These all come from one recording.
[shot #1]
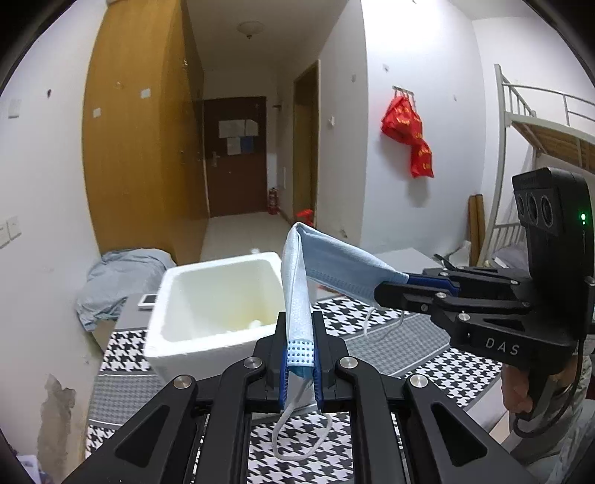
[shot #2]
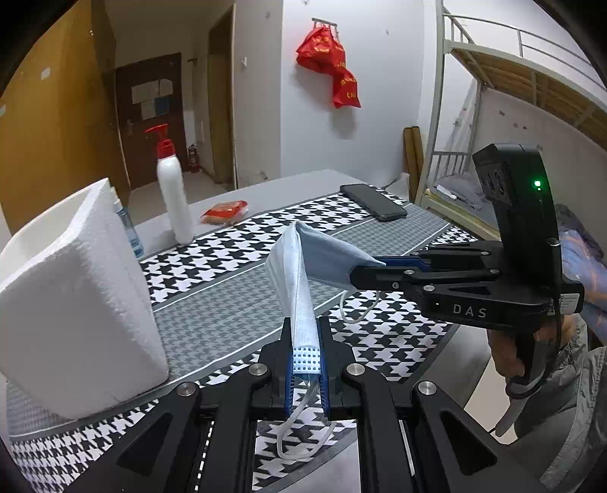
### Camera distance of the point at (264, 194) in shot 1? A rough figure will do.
~3838 millimetres

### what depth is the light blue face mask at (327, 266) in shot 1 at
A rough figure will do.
~156 millimetres

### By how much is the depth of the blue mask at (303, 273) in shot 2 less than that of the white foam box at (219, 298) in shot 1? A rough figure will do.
212 millimetres

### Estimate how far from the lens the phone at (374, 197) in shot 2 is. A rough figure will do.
~480 millimetres

